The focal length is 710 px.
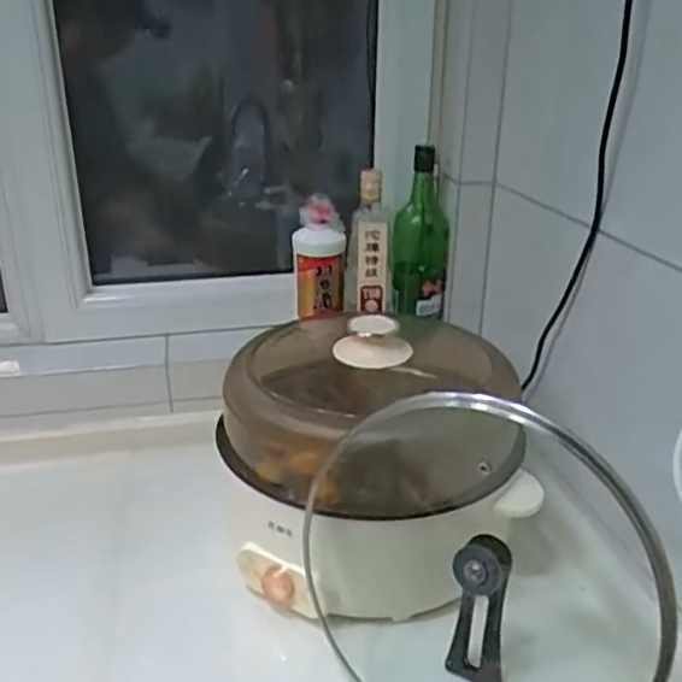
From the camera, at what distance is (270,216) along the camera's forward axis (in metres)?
1.391

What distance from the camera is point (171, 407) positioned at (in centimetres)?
103.6

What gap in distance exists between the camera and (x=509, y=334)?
105.7cm

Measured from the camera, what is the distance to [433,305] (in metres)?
1.073

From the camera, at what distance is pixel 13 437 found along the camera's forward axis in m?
0.980

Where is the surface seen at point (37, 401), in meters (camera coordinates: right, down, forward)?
(-0.420, 0.084, 0.985)

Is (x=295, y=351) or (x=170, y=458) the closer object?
(x=295, y=351)

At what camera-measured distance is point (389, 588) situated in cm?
71.4

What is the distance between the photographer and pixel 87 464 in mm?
1006

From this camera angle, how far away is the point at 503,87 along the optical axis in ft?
3.113

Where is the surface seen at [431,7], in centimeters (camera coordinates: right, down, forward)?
(13.1, -48.1, 102.8)

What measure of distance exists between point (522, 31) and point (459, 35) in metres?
0.087

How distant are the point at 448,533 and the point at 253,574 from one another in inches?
8.73

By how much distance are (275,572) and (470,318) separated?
51.0 centimetres

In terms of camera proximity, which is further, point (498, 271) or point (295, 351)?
point (498, 271)

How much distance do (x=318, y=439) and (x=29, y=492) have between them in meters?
0.514

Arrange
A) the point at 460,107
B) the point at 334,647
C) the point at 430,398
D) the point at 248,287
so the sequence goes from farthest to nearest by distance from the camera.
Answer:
the point at 248,287 > the point at 460,107 > the point at 334,647 > the point at 430,398

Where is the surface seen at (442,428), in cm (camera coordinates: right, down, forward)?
(9.7, 8.3, 67.7)

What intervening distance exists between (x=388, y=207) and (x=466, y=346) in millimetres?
269

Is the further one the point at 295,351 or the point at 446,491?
the point at 295,351

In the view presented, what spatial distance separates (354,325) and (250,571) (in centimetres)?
28.9

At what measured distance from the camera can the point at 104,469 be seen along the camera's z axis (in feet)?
3.306

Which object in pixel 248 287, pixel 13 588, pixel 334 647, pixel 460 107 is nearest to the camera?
pixel 334 647
